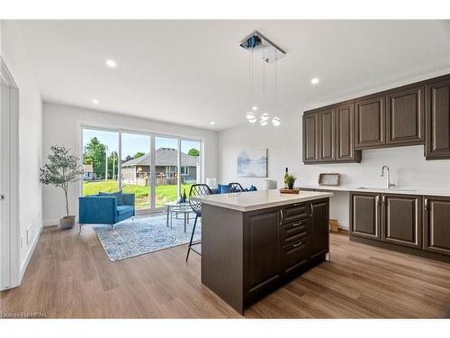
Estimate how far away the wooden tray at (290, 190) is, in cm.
263.7
